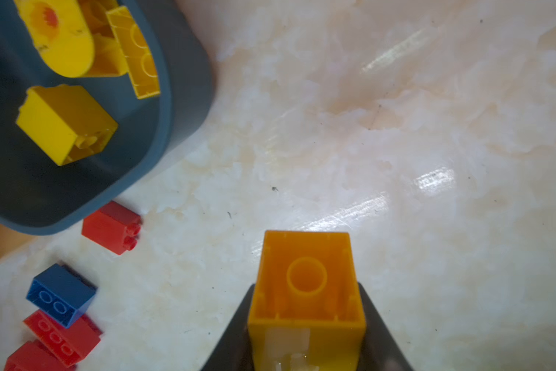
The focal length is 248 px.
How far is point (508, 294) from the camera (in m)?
0.182
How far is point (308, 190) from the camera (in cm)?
18.4
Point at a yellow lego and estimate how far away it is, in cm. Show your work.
Location: (307, 281)
Endpoints: (250, 308), (363, 311)
Size in the image = sqrt((363 - 250)^2 + (311 - 308)^2) = 113 px
Real size: about 3.2 cm
Distance = focal length * real size / size in the image = 248 * 3.2 / 113 = 7.0 cm
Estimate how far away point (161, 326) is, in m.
0.253
